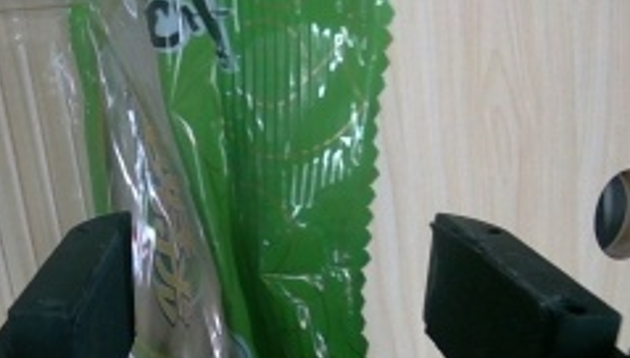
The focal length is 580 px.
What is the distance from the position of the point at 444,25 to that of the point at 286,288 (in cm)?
22.6

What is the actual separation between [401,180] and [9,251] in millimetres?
164

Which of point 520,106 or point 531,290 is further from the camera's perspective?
point 520,106

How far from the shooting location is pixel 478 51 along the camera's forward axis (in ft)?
0.90

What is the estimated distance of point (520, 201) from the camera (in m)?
0.30

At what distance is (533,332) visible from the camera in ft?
0.25

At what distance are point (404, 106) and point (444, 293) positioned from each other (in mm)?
167

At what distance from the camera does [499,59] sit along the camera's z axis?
282 mm

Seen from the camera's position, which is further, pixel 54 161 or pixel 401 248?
pixel 401 248

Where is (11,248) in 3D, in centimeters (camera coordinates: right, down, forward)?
(-10.6, 2.4, 18.6)

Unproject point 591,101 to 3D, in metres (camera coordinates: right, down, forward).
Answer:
(0.137, -0.038, 0.313)

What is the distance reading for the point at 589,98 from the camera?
12.27 inches

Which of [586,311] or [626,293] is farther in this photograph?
[626,293]

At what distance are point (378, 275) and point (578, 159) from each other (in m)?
0.13

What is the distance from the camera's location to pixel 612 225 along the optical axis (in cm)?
33.3

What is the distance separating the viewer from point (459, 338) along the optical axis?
96 millimetres

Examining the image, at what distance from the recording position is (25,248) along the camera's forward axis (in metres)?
0.19
